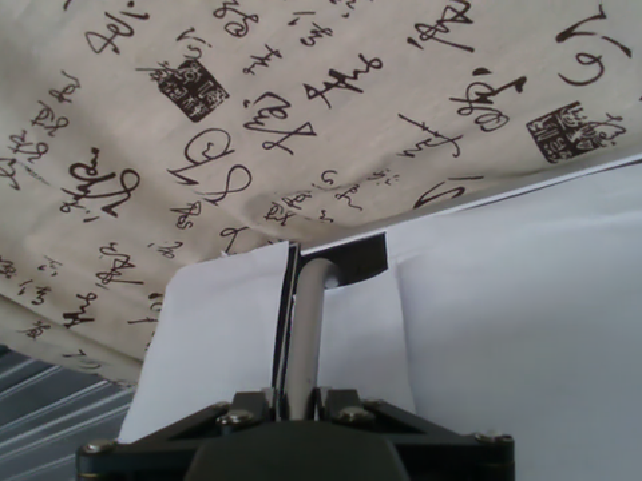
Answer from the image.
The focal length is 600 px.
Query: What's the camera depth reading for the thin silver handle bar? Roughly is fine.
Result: ~28 centimetres.
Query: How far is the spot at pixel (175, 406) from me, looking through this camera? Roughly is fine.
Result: ~30 centimetres.
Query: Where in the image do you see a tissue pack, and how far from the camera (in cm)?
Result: I'd need a view that shows the tissue pack, and this one doesn't.
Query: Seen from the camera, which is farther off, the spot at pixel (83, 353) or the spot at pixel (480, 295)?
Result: The spot at pixel (83, 353).
